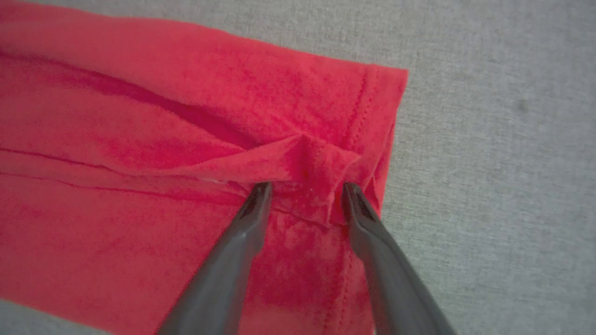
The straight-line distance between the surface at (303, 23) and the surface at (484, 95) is 9 cm.
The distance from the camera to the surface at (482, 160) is 10 cm.
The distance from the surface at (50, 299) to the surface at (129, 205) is 6 cm.
